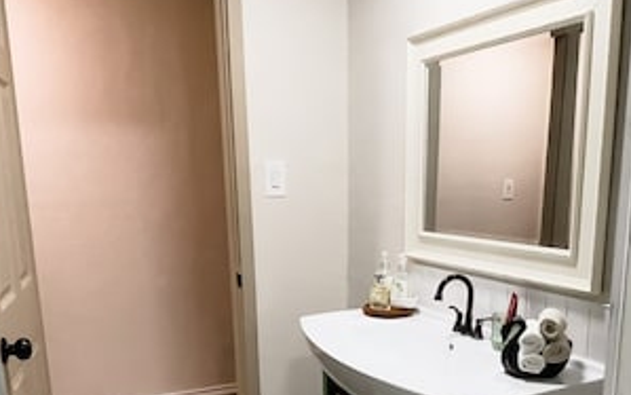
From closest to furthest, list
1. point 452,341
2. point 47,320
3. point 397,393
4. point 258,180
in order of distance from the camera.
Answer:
point 397,393 < point 452,341 < point 258,180 < point 47,320

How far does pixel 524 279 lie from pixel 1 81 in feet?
5.21

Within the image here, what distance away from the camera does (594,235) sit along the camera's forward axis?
51.2 inches

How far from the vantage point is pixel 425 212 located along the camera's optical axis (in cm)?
184

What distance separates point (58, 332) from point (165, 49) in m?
1.59

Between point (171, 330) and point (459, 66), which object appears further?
point (171, 330)

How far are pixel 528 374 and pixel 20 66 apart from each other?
2553mm

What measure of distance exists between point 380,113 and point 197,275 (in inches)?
60.7

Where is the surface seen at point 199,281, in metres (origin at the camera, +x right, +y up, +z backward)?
(-0.68, -0.50, -3.03)

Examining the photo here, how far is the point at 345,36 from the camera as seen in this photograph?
7.35ft

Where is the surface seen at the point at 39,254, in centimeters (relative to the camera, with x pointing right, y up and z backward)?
(-140, -30, -265)

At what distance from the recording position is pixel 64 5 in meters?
2.67

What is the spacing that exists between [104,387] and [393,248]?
187 centimetres

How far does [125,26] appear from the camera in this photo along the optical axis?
110 inches

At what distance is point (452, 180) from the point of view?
1756 millimetres

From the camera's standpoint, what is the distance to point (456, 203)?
5.68 feet

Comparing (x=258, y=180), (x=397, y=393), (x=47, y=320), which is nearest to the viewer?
(x=397, y=393)

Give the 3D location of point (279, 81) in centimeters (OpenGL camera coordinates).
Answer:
(-14, 43, -211)

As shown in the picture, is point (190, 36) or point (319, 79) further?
point (190, 36)

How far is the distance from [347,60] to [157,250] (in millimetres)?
1478

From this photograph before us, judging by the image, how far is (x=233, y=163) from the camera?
2.07 meters

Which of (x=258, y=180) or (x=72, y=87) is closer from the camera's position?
(x=258, y=180)

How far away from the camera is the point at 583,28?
1342 mm
